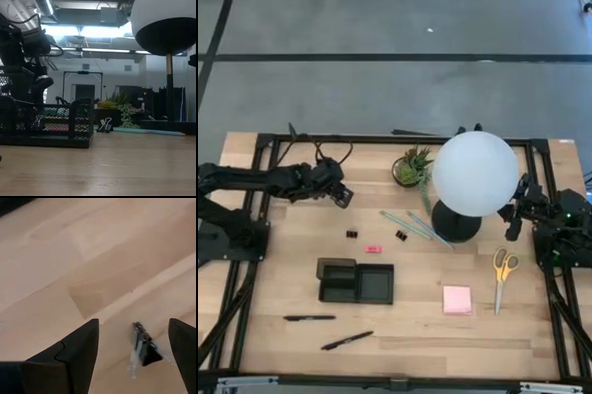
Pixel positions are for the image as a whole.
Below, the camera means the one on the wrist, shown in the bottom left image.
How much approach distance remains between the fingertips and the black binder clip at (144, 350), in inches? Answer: About 1.2 in.
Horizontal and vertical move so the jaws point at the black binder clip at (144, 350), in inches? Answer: Translate 0.6 in to the right and 1.5 in down.
